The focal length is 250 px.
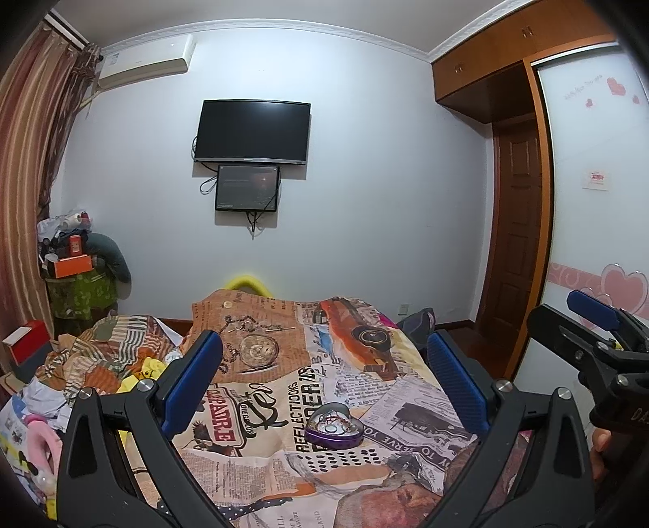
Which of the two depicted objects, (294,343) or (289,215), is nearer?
(294,343)

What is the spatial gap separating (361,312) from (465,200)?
1557 mm

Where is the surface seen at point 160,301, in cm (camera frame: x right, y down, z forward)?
(-117.1, 27.9, 146.9)

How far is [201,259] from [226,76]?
1296 mm

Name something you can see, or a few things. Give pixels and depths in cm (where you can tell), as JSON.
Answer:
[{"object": "television", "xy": [253, 133], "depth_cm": 135.8}, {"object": "wooden door", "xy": [519, 243], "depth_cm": 157.8}, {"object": "newspaper-print bed cover", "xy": [284, 471], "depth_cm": 26.4}, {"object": "cluttered stand", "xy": [76, 284]}, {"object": "purple heart-shaped tin", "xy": [333, 427], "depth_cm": 36.2}]

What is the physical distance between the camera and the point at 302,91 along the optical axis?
4.700 feet

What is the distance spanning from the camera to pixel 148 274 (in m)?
1.42

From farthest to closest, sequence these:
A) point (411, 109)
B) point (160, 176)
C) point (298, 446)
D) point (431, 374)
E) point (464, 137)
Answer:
point (464, 137) > point (411, 109) > point (160, 176) > point (431, 374) > point (298, 446)

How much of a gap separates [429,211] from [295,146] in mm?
1113

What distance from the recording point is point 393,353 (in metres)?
0.83

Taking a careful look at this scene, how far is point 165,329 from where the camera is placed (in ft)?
2.98

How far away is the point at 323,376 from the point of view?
57.3cm

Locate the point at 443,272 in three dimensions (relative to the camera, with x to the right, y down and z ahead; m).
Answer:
(1.001, 0.090, 1.953)

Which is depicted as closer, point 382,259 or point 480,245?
point 382,259

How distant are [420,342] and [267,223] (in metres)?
1.32

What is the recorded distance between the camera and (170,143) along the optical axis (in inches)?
51.17

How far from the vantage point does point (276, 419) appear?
389mm

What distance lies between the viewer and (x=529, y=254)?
4.839 ft
